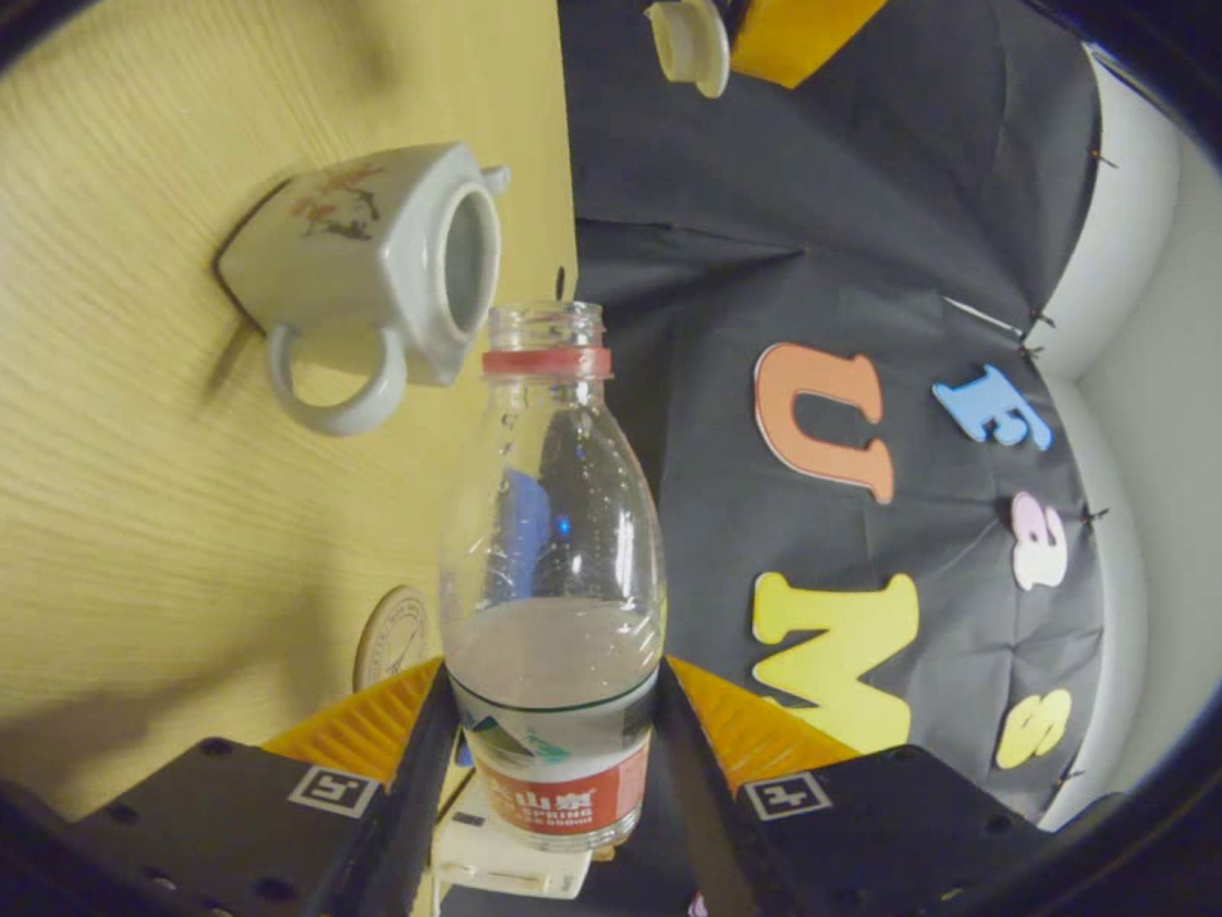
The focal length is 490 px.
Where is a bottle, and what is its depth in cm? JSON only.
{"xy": [551, 542], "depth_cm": 10.6}
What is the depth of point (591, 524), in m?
0.108
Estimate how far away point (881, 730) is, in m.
0.519
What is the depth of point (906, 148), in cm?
69.1
